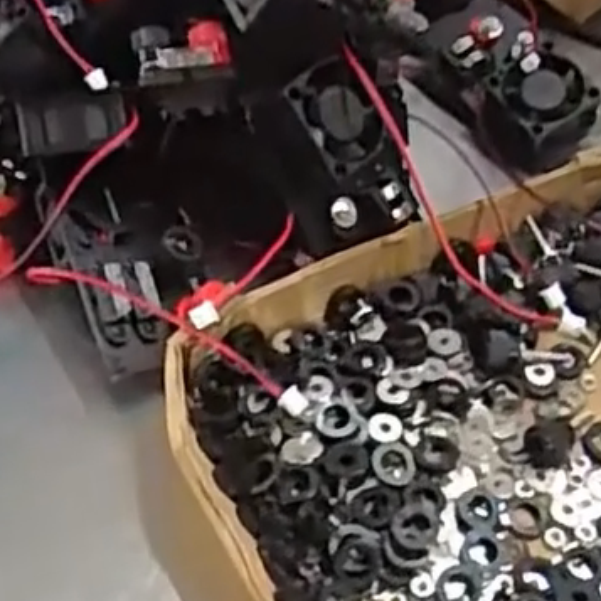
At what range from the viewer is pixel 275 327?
15.27 inches

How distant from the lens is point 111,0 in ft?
1.40

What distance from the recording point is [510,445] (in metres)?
0.37

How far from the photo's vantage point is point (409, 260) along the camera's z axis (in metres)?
0.41

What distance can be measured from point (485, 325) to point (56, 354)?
0.543 ft

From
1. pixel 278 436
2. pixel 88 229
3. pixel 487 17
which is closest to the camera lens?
pixel 278 436

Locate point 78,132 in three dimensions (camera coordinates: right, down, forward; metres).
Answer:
(-0.079, -0.060, 0.384)

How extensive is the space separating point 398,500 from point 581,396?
0.09 metres

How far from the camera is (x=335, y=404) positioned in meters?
0.36

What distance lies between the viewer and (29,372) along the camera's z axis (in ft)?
1.32

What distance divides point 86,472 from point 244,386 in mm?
65

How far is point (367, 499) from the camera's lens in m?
0.34

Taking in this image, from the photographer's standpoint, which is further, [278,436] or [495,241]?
[495,241]

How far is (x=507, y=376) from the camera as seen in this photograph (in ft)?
1.26

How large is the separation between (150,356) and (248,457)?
6.2 centimetres

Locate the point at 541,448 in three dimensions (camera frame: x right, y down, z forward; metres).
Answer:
(0.084, 0.052, 0.357)

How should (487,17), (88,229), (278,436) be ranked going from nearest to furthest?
(278,436) < (88,229) < (487,17)

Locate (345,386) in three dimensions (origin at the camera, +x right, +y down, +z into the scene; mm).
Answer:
(16, 31, 374)

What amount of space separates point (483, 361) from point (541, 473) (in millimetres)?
47

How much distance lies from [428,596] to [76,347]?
6.72 inches

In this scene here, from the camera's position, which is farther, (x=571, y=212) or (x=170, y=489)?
(x=571, y=212)

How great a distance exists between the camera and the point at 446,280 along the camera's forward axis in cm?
41.0

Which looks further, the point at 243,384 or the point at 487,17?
the point at 487,17
